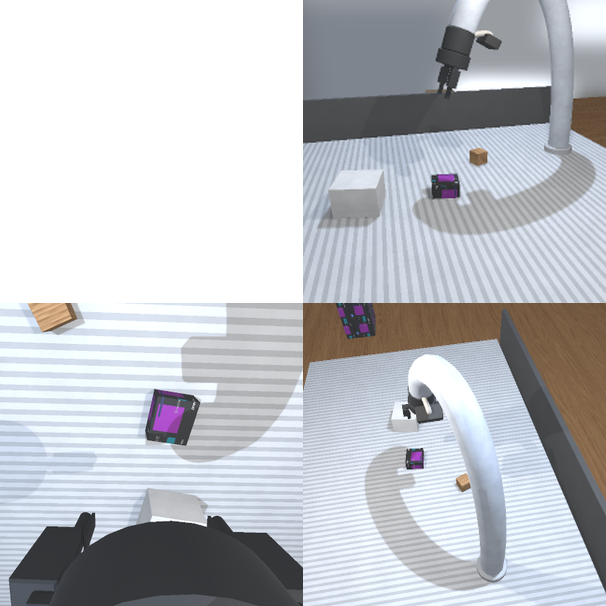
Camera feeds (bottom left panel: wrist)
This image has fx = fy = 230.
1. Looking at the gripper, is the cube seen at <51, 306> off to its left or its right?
My answer: left.
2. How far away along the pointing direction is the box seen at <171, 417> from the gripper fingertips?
0.195 m more.
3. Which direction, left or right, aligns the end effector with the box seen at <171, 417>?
That's right.
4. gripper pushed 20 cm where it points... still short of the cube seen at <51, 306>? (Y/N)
N.
